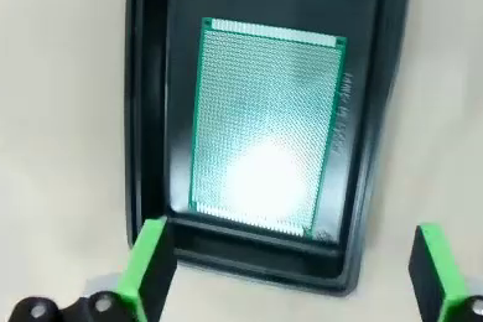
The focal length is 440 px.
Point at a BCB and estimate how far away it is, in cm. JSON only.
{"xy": [268, 126], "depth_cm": 24.9}
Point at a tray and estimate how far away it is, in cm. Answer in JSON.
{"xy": [144, 84], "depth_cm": 23.4}
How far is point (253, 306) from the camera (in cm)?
28.4
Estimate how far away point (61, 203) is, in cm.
29.8
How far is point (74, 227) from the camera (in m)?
0.301
